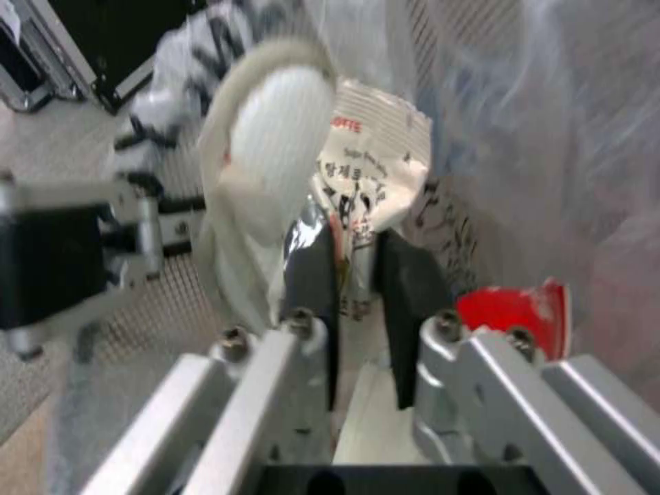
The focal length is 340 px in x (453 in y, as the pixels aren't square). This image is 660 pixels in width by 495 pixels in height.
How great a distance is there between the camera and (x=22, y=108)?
1.286 metres

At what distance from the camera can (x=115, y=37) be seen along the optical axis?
1020 mm

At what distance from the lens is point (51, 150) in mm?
1066

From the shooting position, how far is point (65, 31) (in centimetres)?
93.7

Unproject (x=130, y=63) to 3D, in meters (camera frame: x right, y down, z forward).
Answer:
(-0.651, -0.449, 1.067)

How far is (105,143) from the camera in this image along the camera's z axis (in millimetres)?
994

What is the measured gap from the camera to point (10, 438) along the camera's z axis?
535 millimetres

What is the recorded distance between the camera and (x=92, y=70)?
3.288 feet

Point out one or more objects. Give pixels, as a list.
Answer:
- white printed wrapper (375, 179)

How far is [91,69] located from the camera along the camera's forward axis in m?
0.999
